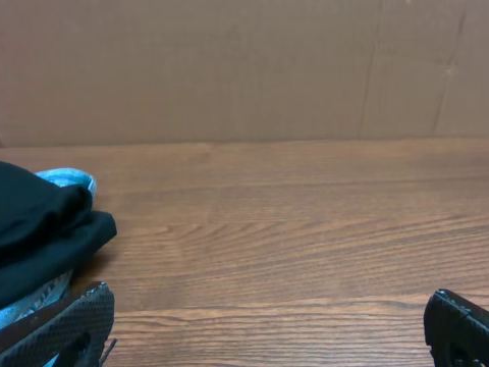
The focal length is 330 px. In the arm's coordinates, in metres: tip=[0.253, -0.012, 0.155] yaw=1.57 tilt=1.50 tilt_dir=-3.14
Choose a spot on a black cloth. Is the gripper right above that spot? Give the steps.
Black cloth: at (24, 228)
Spot straight below the gripper: below the picture
Offset right in the picture ≈ -0.188 m
Offset up in the picture ≈ 0.134 m
Picture right, in the arm's axes = (cos(yaw), sin(yaw)) = (cos(1.57), sin(1.57)) = (0.001, 1.000)
Picture up, in the arm's axes = (-sin(yaw), cos(yaw)) = (-1.000, 0.001)
Move = offset right × picture right + offset up × picture up = -0.188 × (0.001, 1.000) + 0.134 × (-1.000, 0.001) = (-0.134, -0.188) m
New position = tip + move = (0.253, -0.012) + (-0.134, -0.188) = (0.119, -0.200) m
Distance to move = √((-0.134)² + (-0.188)²) = 0.231 m
Lined up (within 0.02 m)? 0.231 ≥ 0.02, so no
